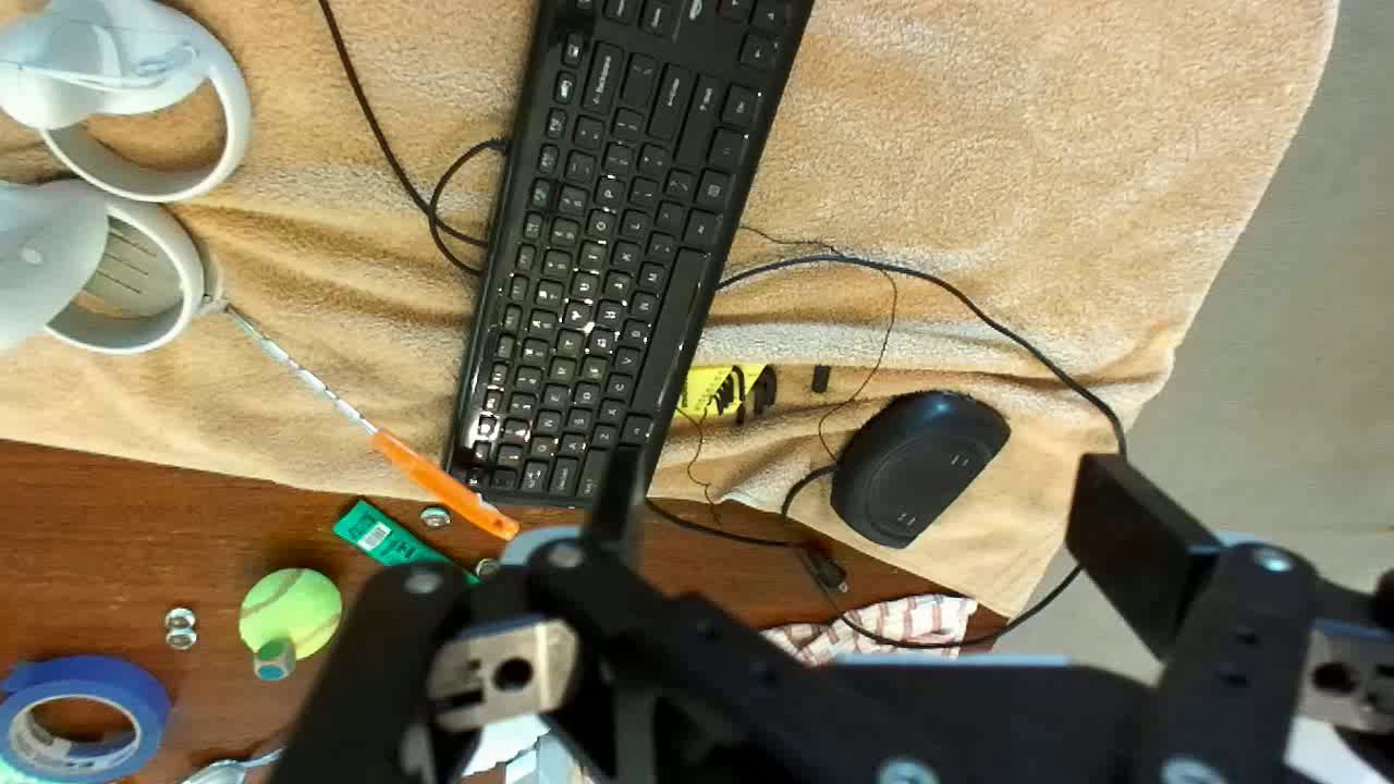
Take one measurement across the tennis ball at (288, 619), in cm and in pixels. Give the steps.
Physical size ≈ 6.2 cm
Opposite edges: (258, 581), (314, 652)
Size in the image = √((314 − 258)² + (652 − 581)²) = 90 px
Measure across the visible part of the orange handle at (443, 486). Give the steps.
Physical size ≈ 10.4 cm
Opposite edges: (373, 436), (514, 537)
Size in the image = √((514 − 373)² + (537 − 436)²) = 173 px
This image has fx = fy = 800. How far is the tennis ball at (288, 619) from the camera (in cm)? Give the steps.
Distance = focal length × physical size ÷ size in the image = 800 × 6.2 ÷ 90 = 55.1 cm
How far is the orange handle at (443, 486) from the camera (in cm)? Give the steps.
Distance = focal length × physical size ÷ size in the image = 800 × 10.4 ÷ 173 = 48.1 cm
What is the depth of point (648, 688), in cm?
9.1
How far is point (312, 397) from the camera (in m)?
0.510
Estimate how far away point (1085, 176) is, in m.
0.528
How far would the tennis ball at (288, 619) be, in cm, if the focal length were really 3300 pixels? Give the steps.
Distance = focal length × physical size ÷ size in the image = 3300 × 6.2 ÷ 90 = 227.3 cm
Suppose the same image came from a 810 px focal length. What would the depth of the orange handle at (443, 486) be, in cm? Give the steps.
Distance = focal length × physical size ÷ size in the image = 810 × 10.4 ÷ 173 = 48.7 cm
